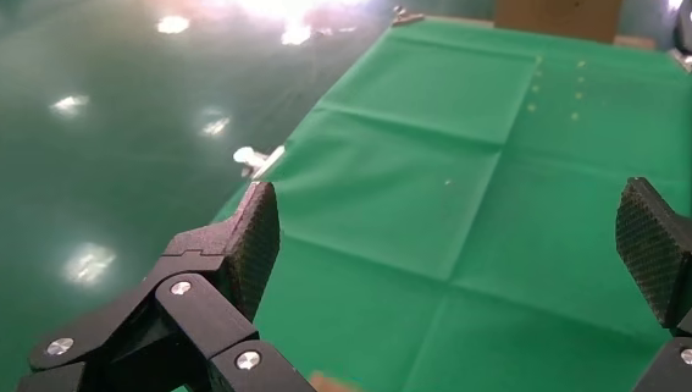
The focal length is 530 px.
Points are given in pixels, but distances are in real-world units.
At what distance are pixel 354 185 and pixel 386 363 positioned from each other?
0.257m

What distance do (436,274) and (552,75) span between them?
1.555 feet

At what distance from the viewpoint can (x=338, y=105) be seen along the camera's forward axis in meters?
0.850

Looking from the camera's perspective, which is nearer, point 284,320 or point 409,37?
point 284,320

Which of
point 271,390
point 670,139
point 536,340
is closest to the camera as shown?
point 271,390

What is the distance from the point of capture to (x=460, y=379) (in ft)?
1.771

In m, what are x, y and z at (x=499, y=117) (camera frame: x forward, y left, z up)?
(0.814, -0.244, 0.124)

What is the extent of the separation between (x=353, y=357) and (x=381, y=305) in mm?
67

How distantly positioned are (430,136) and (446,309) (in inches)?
11.60

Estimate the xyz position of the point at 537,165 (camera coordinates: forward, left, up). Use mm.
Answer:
(737, -277, 44)

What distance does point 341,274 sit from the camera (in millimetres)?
636

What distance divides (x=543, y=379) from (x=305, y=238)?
318mm

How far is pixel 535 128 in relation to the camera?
792 millimetres

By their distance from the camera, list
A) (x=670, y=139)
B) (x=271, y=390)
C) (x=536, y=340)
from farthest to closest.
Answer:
(x=670, y=139), (x=536, y=340), (x=271, y=390)

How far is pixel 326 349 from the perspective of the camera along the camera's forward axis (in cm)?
57.4

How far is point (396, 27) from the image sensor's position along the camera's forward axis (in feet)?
3.304

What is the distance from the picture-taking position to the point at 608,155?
0.744 metres

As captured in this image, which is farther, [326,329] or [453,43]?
[453,43]

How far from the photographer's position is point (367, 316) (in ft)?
1.955

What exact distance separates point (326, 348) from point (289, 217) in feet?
0.614

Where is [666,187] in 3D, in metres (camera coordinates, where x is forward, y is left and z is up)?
(0.692, -0.449, 0.011)

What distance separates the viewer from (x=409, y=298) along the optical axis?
1.993ft

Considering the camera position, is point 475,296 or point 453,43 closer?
point 475,296
